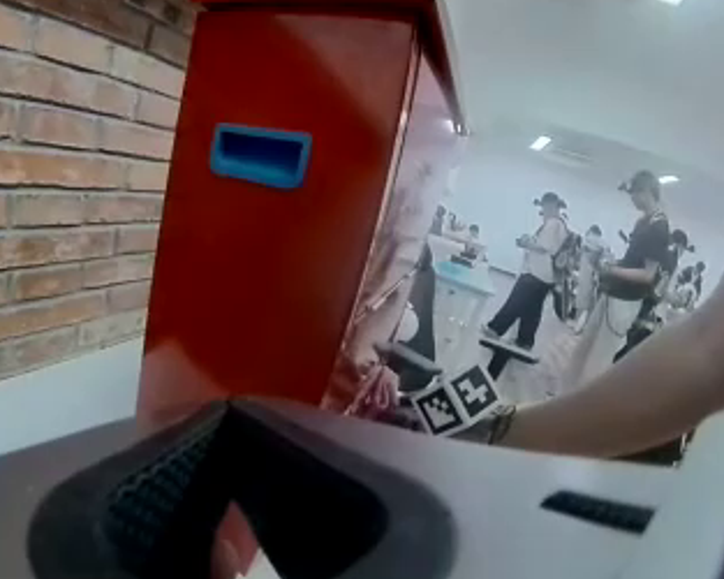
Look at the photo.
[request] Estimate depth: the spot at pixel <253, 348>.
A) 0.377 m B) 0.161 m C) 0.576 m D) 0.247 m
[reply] D
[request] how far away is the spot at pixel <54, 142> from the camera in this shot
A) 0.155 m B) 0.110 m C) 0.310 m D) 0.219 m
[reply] C
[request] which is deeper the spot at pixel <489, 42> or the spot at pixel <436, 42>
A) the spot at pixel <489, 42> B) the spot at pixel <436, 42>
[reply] A
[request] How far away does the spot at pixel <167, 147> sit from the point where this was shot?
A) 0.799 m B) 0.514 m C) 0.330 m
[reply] B
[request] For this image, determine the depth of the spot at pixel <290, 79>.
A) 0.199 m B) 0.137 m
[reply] A
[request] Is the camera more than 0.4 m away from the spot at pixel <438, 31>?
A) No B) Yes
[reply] A
